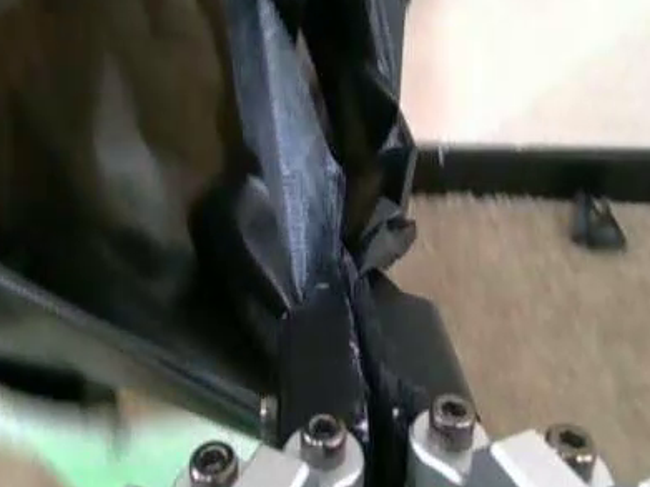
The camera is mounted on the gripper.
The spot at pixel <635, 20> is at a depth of 19.4 inches.
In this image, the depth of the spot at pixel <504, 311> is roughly 20.9 inches.
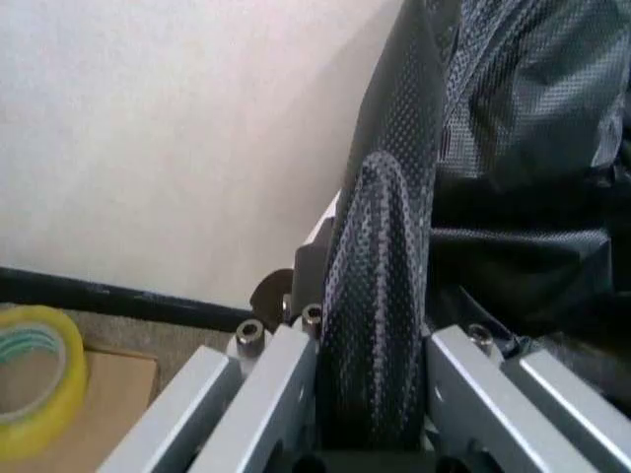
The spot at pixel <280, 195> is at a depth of 16.0 inches.
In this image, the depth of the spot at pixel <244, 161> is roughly 14.7 inches.
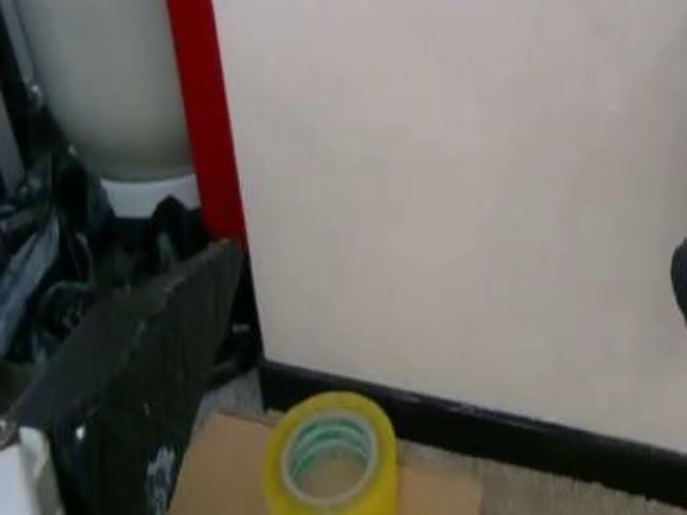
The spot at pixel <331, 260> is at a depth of 23.0 inches.
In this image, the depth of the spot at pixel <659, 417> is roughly 19.6 inches.
